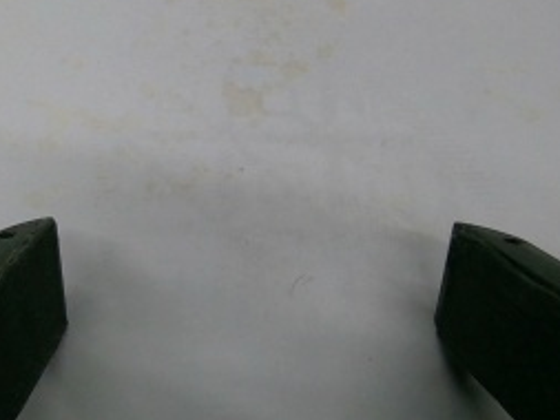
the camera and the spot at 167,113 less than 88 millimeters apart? No
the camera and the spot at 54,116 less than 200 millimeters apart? Yes
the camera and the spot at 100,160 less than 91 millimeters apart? No
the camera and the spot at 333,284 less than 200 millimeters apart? Yes
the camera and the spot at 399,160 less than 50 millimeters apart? No
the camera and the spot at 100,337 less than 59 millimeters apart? No
